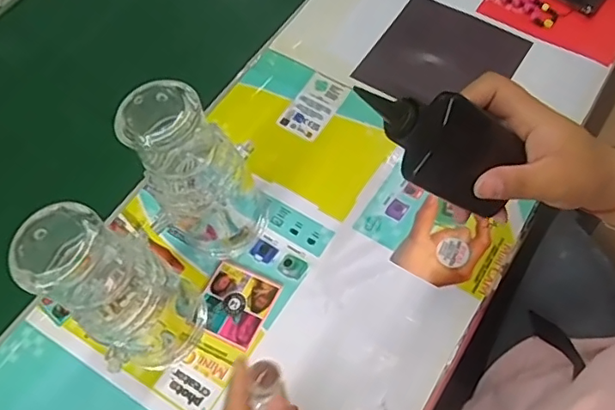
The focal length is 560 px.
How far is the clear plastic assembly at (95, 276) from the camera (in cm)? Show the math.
Opposite edges: (28, 218), (190, 352)
Actual size ≈ 14.8 cm
Size in the image = √((190 - 28)² + (352 - 218)²) = 210 px
Distance from the camera = focal length × actual size / size in the image = 560 × 14.8 / 210 = 39.5 cm
